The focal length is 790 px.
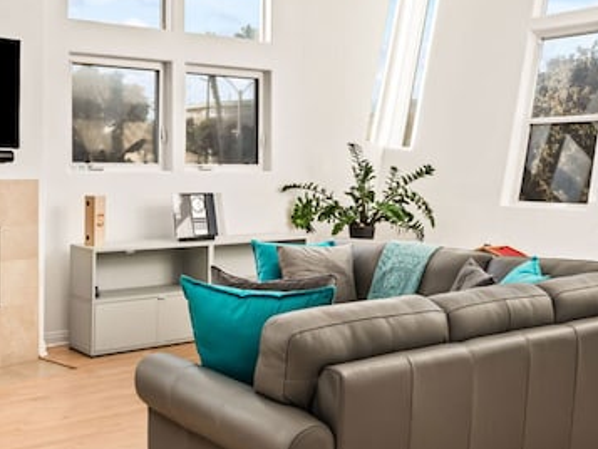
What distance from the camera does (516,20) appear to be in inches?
250

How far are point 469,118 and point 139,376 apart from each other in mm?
4477

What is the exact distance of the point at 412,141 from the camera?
7.05 meters

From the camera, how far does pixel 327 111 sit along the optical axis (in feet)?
22.5

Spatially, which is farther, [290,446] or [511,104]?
[511,104]

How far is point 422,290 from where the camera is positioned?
169 inches

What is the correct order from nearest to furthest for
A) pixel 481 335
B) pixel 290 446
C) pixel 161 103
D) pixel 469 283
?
pixel 290 446
pixel 481 335
pixel 469 283
pixel 161 103

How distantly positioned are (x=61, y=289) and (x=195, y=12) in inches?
93.0

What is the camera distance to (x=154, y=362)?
283 centimetres

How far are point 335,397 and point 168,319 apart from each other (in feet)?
11.1

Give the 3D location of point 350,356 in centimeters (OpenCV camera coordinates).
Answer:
(15, 39, 244)

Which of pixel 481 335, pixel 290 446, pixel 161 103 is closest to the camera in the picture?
pixel 290 446

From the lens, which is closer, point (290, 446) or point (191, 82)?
point (290, 446)

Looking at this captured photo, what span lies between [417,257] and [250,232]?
7.40ft

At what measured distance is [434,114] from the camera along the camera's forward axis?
6854mm

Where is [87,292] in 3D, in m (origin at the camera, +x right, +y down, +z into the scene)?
(-1.40, 0.45, 5.18)

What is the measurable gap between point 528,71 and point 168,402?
4635mm

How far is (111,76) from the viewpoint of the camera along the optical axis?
5.62 metres

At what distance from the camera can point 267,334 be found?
2443 millimetres

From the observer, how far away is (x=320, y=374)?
7.85 feet

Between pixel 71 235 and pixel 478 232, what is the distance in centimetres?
322

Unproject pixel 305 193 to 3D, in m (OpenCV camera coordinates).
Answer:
(0.05, -0.26, 6.74)

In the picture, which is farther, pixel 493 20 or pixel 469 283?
pixel 493 20
